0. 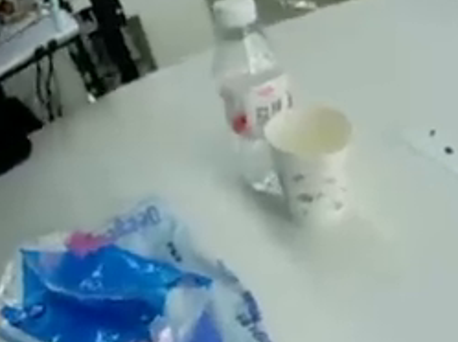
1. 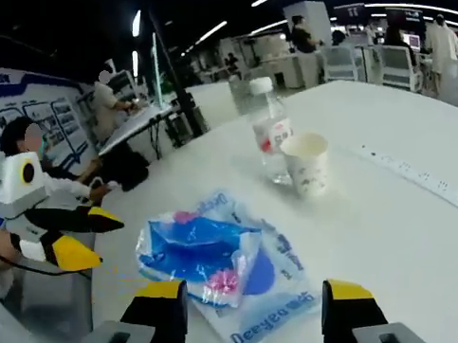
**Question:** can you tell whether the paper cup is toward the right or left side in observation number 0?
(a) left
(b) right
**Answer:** b

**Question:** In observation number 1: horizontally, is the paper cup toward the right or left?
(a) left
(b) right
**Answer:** b

